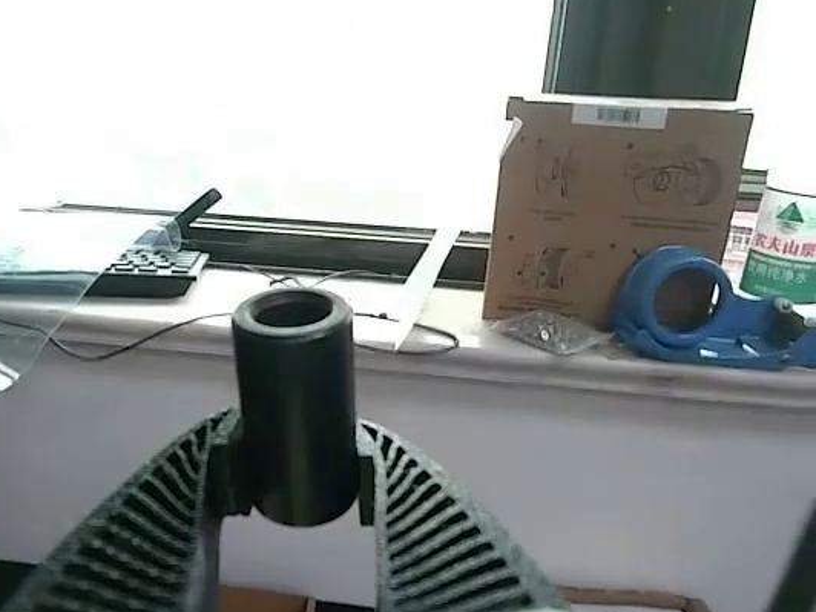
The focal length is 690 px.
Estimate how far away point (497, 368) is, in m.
0.553
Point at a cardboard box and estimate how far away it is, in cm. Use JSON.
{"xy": [606, 178], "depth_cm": 55.0}
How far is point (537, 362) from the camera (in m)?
0.542
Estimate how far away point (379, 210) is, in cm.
78.5
